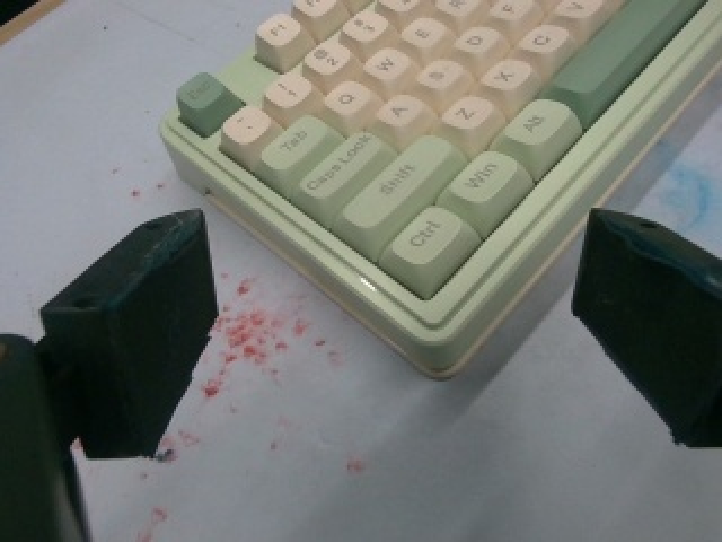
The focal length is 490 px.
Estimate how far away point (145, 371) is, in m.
0.08
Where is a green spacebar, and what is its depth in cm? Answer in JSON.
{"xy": [590, 82], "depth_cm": 14.0}
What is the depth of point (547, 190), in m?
0.13
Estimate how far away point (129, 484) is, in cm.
14.1
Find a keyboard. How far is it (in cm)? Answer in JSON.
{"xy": [414, 134], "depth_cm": 14.9}
